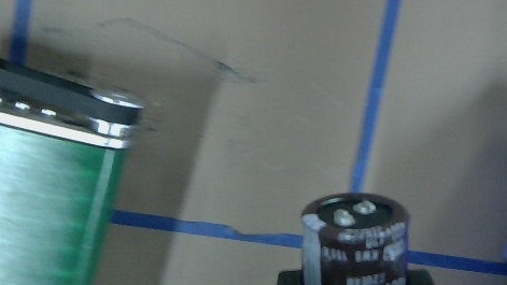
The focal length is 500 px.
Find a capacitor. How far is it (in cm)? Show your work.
Position in the image: (354, 231)
Endpoints: (303, 283), (404, 283)
Span in pixels = 404 - 303 = 101 px
True span ~ 2.7 cm
Depth = focal length * true span / span in pixels = 500 * 2.7 / 101 = 13.4 cm
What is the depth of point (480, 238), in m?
0.374
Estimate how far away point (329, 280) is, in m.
0.125
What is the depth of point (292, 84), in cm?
34.4
